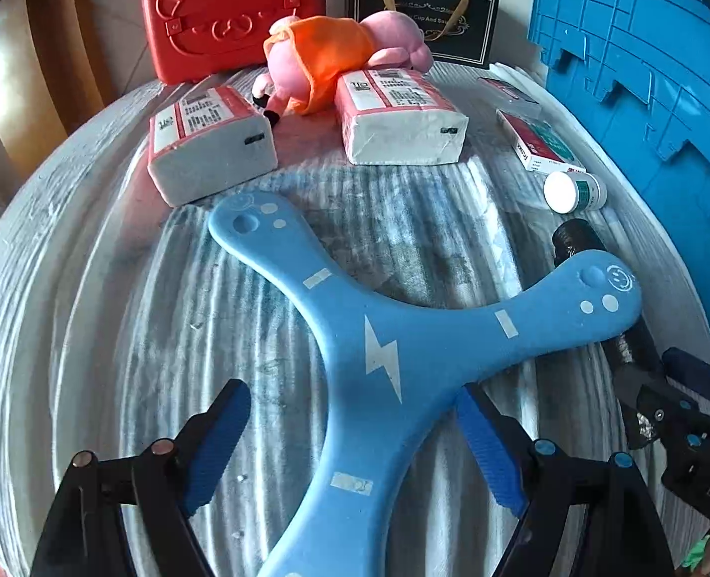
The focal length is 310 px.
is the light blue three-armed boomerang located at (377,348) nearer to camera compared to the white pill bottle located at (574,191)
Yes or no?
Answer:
yes
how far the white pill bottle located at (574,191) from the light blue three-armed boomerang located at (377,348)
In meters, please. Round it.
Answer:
0.19
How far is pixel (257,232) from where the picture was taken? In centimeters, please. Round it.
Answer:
17
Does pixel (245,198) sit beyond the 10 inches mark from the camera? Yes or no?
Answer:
no
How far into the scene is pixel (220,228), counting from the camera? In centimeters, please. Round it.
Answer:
17
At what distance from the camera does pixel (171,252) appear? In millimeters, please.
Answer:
175
